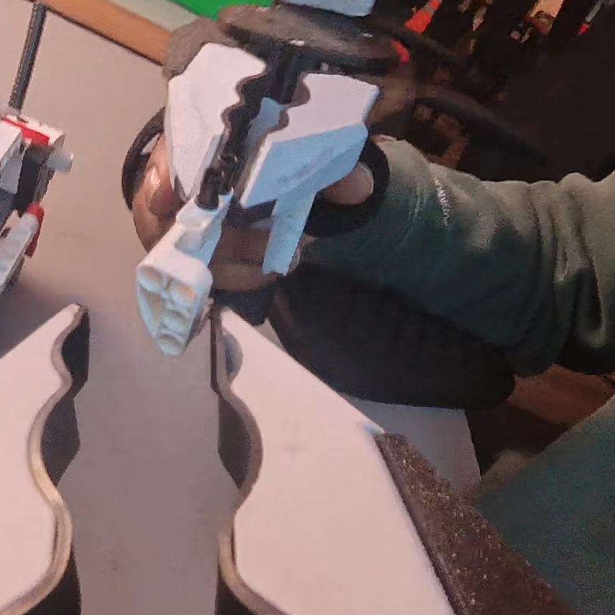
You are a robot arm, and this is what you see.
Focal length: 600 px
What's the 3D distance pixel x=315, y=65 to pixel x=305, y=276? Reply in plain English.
Looks like 17.7 centimetres.

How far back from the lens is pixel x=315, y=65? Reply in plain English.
Estimated at 24.6 centimetres.

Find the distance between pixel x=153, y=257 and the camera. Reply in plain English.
I'd estimate 13.5 centimetres.

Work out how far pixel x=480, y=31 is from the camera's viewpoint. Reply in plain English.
Maybe 493.3 centimetres.

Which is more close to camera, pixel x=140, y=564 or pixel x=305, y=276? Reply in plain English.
I'd say pixel x=140, y=564.

